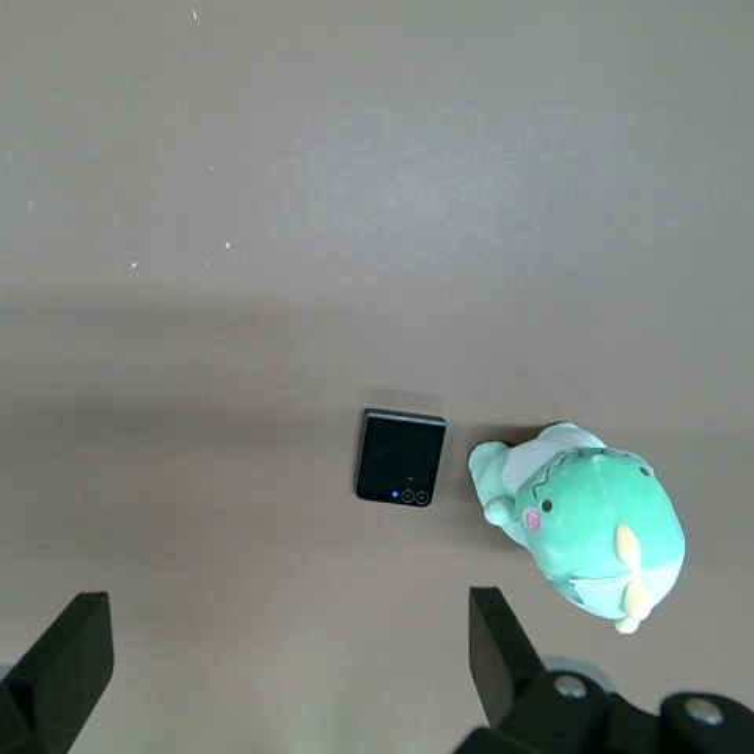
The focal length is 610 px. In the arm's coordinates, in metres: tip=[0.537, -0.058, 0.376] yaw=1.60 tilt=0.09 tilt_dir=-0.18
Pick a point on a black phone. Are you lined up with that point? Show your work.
Black phone: at (402, 457)
Where the gripper would land: (321, 360)
Gap right in the image ≈ 0.071 m
Gap up in the image ≈ -0.087 m
Image right, in the arm's axes = (cos(yaw), sin(yaw)) = (cos(1.60), sin(1.60)) = (-0.029, 1.000)
Image up, in the arm's axes = (-sin(yaw), cos(yaw)) = (-1.000, -0.029)
Move = gap right * image right + gap up * image up = 0.071 * (-0.029, 1.000) + (-0.087) * (-1.000, -0.029) = (0.085, 0.074) m
Target = tip + move = (0.537, -0.058) + (0.085, 0.074) = (0.622, 0.016) m
Length of the move = sqrt(0.085^2 + 0.074^2) = 0.113 m
Lined up (within 0.02 m)? 0.113 >= 0.02, so no
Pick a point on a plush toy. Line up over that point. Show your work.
Plush toy: at (586, 527)
Where the gripper would land: (321, 360)
Gap right in the image ≈ 0.170 m
Gap up in the image ≈ -0.078 m
Image right, in the arm's axes = (cos(yaw), sin(yaw)) = (cos(1.60), sin(1.60)) = (-0.029, 1.000)
Image up, in the arm's axes = (-sin(yaw), cos(yaw)) = (-1.000, -0.029)
Move = gap right * image right + gap up * image up = 0.170 * (-0.029, 1.000) + (-0.078) * (-1.000, -0.029) = (0.073, 0.172) m
Target = tip + move = (0.537, -0.058) + (0.073, 0.172) = (0.610, 0.114) m
Length of the move = sqrt(0.073^2 + 0.172^2) = 0.187 m
Lined up to begin with (within 0.02 m)? 0.187 >= 0.02, so no
